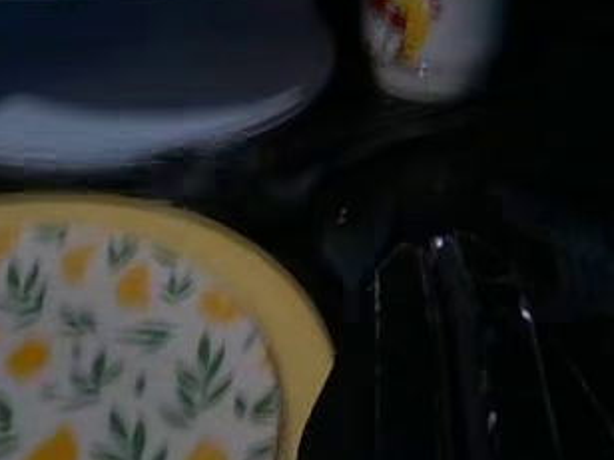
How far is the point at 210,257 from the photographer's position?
28.1 cm

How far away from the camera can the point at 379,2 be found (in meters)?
0.417

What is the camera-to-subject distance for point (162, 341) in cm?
26.1

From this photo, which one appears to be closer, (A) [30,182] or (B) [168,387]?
(B) [168,387]

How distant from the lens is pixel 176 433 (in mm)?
233

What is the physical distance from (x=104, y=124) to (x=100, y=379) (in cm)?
16.0

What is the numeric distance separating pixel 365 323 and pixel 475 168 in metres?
0.297

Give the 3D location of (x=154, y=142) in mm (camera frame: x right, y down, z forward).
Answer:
(-68, -40, 373)

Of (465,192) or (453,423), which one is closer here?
(453,423)

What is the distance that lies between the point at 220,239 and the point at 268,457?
0.298ft

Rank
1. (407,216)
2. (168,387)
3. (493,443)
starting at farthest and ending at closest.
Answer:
1. (407,216)
2. (168,387)
3. (493,443)

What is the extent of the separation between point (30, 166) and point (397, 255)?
11.85 inches

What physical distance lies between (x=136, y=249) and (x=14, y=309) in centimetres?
4.3

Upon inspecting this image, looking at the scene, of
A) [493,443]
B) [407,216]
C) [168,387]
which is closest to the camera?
[493,443]

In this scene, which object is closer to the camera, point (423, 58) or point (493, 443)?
point (493, 443)

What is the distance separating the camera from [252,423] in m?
0.230

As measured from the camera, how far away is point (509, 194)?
0.352 metres

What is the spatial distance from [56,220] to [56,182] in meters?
0.066

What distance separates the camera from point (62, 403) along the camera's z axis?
246 mm

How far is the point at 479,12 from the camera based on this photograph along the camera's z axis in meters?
0.405

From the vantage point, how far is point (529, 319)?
0.268 feet

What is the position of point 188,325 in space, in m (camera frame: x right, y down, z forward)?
(-0.037, 0.030, 0.264)

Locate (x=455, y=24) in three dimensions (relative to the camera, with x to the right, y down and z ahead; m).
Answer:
(0.076, -0.106, 0.407)
